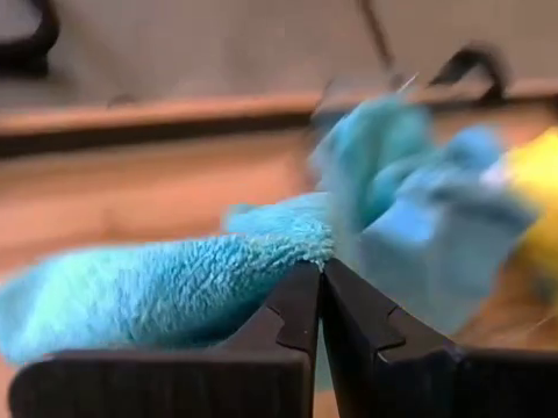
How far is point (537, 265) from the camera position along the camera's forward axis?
450 mm

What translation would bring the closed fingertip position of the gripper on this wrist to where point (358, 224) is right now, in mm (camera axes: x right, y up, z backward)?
(56, 7, -215)

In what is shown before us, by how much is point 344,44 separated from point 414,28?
0.414 meters

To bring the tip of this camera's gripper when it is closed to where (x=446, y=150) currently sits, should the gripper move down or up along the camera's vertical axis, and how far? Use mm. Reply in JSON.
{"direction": "up", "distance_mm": 78}

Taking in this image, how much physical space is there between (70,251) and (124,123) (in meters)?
0.126

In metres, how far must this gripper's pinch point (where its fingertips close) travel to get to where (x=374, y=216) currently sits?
0.223

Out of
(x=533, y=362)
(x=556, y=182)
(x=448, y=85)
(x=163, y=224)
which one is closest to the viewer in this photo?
(x=533, y=362)

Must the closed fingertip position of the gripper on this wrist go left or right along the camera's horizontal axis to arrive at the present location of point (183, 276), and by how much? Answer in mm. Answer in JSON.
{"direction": "left", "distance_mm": 40}

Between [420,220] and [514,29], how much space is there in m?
2.294

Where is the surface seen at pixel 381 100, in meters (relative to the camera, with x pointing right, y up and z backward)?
(0.103, 0.108, -0.373)

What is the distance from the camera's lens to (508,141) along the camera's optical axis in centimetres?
52.4

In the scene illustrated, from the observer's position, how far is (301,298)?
77 millimetres

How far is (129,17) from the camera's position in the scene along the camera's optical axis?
4.473 ft

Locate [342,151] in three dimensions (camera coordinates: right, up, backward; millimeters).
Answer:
(59, 53, -347)

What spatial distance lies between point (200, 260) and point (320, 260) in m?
0.034

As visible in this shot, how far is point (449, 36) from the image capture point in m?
1.828

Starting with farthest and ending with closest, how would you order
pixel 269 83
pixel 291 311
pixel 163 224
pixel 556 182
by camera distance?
pixel 269 83 > pixel 556 182 > pixel 163 224 > pixel 291 311

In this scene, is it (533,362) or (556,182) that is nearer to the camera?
(533,362)

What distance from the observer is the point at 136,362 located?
3.5cm

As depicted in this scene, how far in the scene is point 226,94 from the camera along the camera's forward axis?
4.509ft

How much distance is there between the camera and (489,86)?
20.00 inches

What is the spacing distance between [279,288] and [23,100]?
1.365m

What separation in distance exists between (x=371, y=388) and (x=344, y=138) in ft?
1.008

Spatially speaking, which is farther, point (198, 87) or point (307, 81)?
point (307, 81)

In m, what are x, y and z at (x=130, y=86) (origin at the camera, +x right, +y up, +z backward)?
(-0.497, 0.411, -1.273)

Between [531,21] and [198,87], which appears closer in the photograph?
[198,87]

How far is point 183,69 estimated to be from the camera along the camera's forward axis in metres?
1.357
